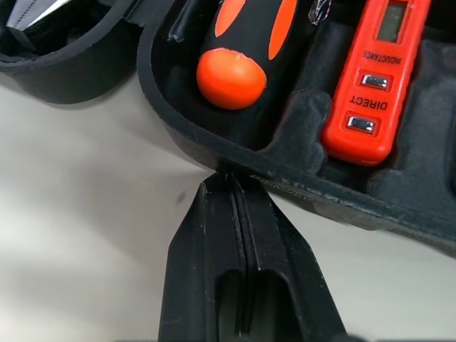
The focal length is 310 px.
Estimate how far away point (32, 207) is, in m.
0.101
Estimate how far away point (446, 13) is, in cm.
10.1
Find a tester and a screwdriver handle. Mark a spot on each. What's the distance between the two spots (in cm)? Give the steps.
Tester: pixel (362, 127), depth ≈ 8.4 cm
Screwdriver handle: pixel (244, 46), depth ≈ 9.3 cm
Offset in the image plane ≈ 4.0 cm
Depth offset = 9.3 - 8.4 = 0.9 cm
Straight-line distance = √(offset in the image plane² + depth offset²) = √(4.0² + 0.9²) = 4.1 cm
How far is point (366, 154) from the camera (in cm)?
8.2
